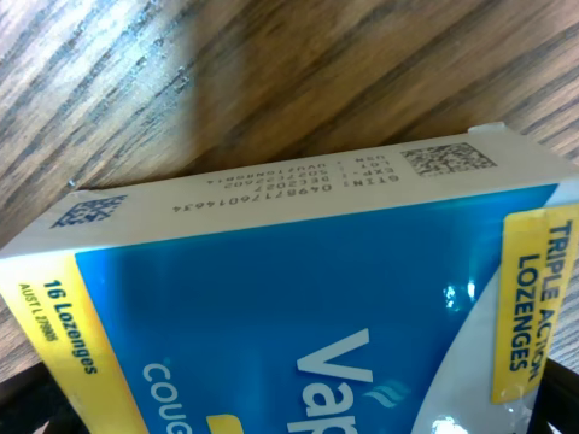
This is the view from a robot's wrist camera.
**Question:** Need depth of the point at <25, 191> from the camera. Answer in centimeters. A rough figure will do. Answer in a sentence.
**Answer:** In camera coordinates, the point at <25, 191> has a depth of 8 centimeters.

**Question:** Need depth of the point at <395, 47> from the camera. Answer in centimeters. A rough figure will do. Answer in a sentence.
**Answer:** In camera coordinates, the point at <395, 47> has a depth of 7 centimeters.

**Question:** Need depth of the point at <44, 152> from the camera. Answer in centimeters. A rough figure will do. Answer in a sentence.
**Answer:** In camera coordinates, the point at <44, 152> has a depth of 7 centimeters.

